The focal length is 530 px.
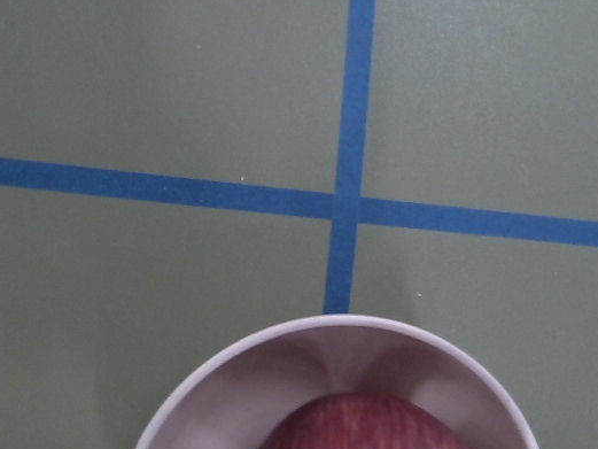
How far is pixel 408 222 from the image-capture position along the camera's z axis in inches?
7.91

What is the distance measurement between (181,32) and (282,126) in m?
0.050

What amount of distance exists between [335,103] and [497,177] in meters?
0.068

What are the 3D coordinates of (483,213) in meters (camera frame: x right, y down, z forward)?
(0.071, -0.004, 0.202)

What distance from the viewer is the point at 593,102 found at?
206 millimetres

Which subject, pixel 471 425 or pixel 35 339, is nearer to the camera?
pixel 471 425

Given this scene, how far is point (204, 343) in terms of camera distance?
196mm

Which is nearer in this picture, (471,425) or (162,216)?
(471,425)

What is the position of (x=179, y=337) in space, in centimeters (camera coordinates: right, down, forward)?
(-4.4, 4.1, 19.6)

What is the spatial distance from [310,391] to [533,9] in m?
0.168

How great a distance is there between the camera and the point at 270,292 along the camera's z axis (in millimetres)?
198

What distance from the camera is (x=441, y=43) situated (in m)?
0.204

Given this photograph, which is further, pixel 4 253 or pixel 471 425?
pixel 4 253

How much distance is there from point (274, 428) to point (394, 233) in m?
0.082

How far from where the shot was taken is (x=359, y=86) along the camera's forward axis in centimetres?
20.2

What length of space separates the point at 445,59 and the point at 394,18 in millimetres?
25

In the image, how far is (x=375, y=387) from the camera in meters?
0.180

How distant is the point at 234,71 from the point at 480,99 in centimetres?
9.4

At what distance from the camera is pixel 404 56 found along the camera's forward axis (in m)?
0.203

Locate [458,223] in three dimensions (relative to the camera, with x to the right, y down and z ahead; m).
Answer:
(0.061, 0.000, 0.202)

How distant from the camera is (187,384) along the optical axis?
0.150 m
